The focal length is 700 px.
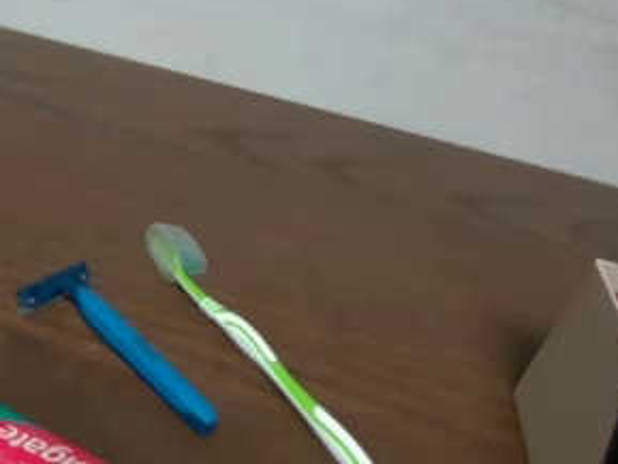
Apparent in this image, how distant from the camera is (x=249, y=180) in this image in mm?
493

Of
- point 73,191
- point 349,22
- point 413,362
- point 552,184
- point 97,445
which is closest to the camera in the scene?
point 97,445

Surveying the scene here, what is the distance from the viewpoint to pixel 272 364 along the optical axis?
0.339m

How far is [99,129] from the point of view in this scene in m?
0.494

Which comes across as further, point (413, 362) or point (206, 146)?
point (206, 146)

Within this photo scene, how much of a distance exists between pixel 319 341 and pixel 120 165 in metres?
0.190

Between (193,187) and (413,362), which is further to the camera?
(193,187)

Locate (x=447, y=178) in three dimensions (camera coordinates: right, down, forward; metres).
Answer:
(0.114, -0.045, 0.581)

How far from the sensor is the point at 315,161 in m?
0.542

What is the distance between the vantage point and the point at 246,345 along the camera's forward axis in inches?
13.63

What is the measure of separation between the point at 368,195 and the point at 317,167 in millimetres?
46

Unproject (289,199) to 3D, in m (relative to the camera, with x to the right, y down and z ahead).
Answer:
(-0.014, -0.023, 0.486)

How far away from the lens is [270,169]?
513 millimetres

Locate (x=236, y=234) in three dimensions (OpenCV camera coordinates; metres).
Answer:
(-0.046, 0.001, 0.435)

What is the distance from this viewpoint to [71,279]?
1.126 feet

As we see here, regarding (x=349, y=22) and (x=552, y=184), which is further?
(x=552, y=184)

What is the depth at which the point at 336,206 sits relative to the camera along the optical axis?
495 millimetres

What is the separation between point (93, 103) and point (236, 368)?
280 millimetres

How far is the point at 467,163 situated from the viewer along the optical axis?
2.021 feet

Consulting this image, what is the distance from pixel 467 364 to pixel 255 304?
12.1 centimetres

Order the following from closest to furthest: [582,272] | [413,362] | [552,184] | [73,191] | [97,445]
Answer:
[97,445] → [413,362] → [73,191] → [582,272] → [552,184]

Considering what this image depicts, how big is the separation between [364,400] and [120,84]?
34.7 centimetres

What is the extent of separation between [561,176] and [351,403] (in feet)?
1.270
